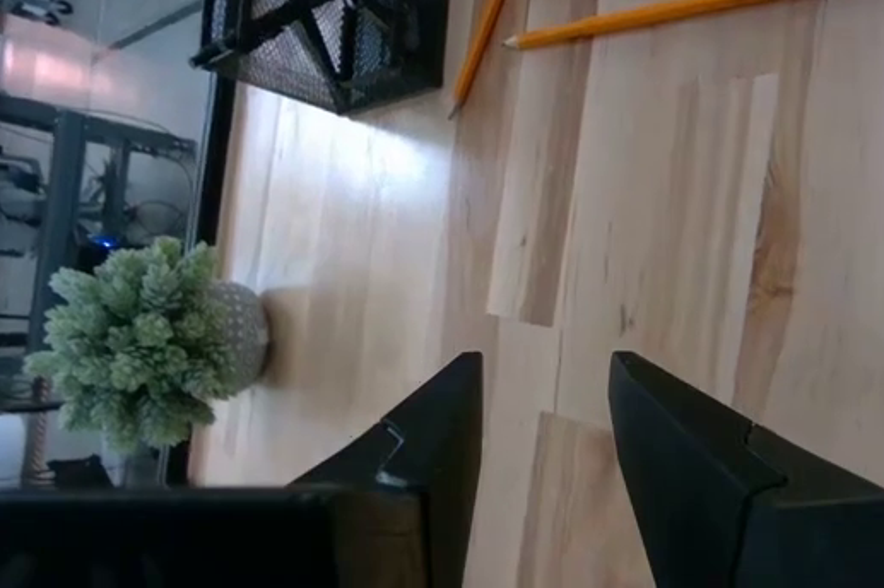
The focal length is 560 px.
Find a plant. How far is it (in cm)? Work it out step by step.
Location: (132, 364)
Endpoints: (107, 258), (146, 444)
Apparent span = √((146 − 107)² + (444 − 258)²) = 190 px
Real span ≈ 12.8 cm
Depth = focal length × real span ÷ apparent span = 560 × 12.8 ÷ 190 = 37.7 cm
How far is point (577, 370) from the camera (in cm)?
25.1
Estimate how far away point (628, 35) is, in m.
0.247
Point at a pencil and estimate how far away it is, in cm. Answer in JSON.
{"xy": [664, 14], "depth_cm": 23.4}
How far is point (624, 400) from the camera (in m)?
0.094
